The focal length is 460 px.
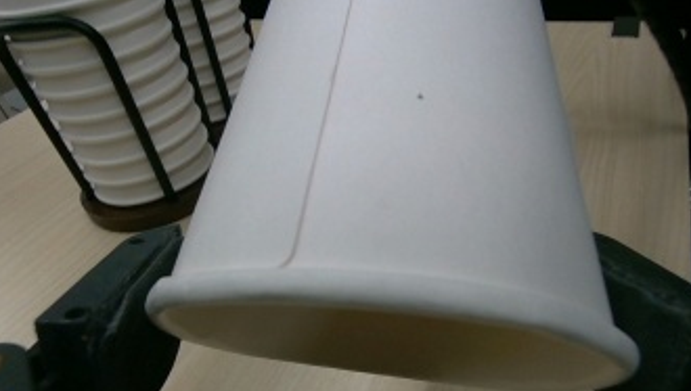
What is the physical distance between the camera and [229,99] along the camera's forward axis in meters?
0.35

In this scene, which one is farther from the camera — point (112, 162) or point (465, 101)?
point (112, 162)

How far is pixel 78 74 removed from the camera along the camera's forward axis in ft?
0.76

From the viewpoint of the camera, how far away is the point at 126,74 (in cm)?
24.0

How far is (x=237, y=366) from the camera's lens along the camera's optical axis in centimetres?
19.8

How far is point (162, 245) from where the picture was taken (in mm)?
80

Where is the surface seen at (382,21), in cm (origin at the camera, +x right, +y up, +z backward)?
(0.6, 2.7, -7.2)

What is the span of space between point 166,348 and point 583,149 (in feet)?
0.94

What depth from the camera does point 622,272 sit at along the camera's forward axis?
0.239 ft

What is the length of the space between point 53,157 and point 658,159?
0.45 meters

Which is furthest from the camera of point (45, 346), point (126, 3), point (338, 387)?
point (126, 3)

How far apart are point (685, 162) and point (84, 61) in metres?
0.34

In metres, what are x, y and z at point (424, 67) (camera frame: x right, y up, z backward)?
(0.011, 0.019, -0.068)

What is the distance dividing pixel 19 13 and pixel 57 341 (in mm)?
225

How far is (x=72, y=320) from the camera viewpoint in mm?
61

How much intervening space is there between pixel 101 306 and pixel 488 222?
0.06 meters

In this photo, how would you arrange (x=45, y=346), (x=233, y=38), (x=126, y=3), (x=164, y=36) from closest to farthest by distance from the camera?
(x=45, y=346) → (x=126, y=3) → (x=164, y=36) → (x=233, y=38)

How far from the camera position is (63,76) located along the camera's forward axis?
0.23m

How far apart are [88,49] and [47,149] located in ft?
0.74

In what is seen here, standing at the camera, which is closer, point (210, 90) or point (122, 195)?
point (122, 195)

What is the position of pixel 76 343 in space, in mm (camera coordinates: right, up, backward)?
(-38, -21, -61)

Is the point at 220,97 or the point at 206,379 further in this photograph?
the point at 220,97

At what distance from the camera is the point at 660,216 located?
240mm
